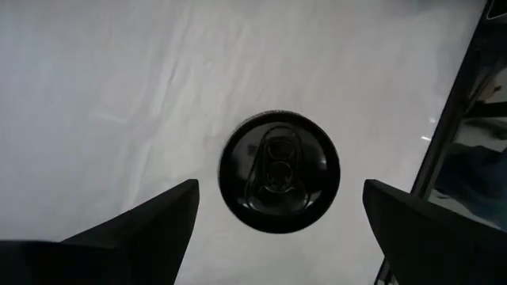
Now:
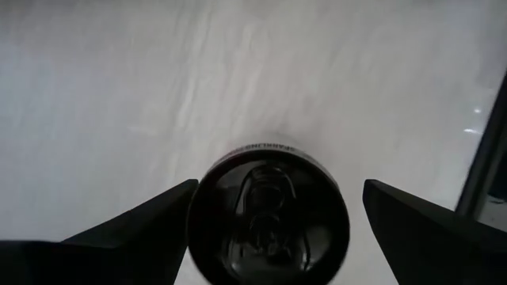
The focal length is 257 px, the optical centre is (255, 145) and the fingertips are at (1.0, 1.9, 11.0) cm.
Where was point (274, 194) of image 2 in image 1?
[287, 146]
